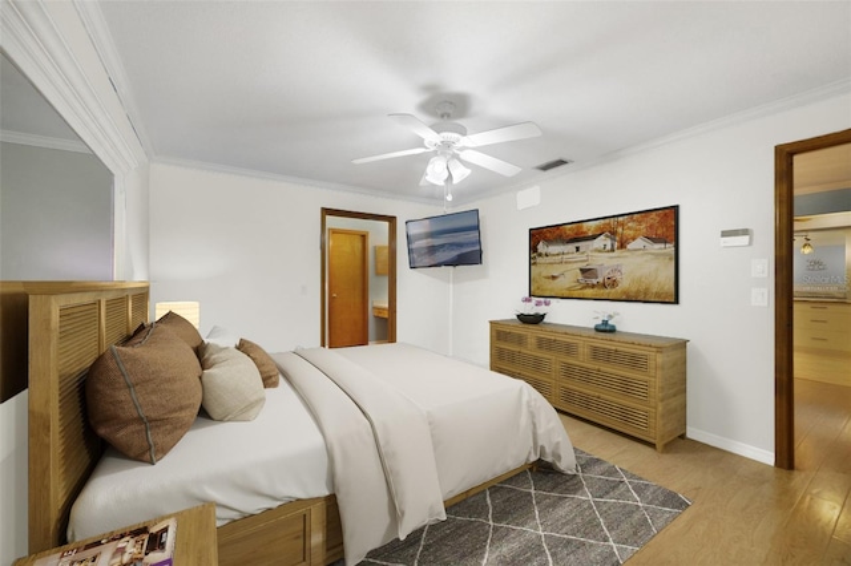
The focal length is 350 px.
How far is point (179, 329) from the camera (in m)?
2.188
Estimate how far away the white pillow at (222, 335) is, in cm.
256.8
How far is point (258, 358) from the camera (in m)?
2.136
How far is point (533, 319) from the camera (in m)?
3.760
